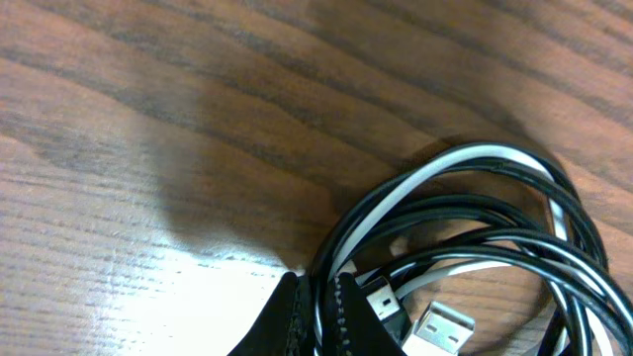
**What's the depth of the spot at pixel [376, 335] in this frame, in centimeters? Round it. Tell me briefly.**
The distance from the camera to the spot at pixel [376, 335] is 6 cm.

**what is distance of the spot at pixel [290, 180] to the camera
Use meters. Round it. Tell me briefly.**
The spot at pixel [290, 180] appears at a camera distance of 0.10 m.

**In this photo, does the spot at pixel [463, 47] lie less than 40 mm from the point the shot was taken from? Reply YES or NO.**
NO

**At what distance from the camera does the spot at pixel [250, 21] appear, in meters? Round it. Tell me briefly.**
The z-distance from the camera to the spot at pixel [250, 21] is 0.08 m.

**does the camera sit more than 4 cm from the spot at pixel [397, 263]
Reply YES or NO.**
YES

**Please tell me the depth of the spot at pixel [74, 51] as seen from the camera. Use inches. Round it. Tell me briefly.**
The spot at pixel [74, 51] sits 3 in from the camera.

